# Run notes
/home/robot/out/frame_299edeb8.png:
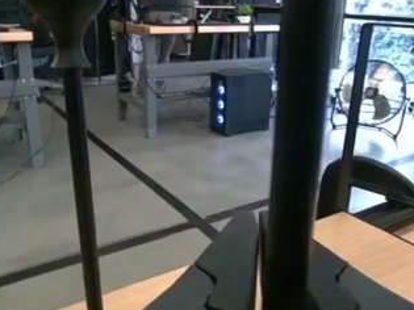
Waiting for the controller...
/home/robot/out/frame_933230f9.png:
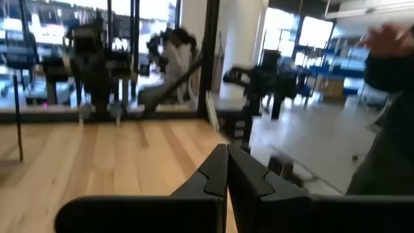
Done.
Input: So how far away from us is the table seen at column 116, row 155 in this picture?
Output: About 0.51 m
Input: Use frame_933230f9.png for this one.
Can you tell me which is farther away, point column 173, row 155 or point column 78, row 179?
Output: Point column 173, row 155
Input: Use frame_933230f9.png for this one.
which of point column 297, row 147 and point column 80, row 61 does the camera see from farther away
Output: Point column 297, row 147
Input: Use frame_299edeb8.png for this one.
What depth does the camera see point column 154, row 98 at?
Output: About 3.36 m
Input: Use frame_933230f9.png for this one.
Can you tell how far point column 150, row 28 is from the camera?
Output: About 3.78 m
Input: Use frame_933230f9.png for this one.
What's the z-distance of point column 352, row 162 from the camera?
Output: About 2.59 m
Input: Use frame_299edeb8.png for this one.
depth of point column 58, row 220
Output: About 2.22 m
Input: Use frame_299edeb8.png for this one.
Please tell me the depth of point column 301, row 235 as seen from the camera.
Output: About 0.07 m
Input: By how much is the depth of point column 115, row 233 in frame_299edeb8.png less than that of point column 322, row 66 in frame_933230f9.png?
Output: 2.47 m
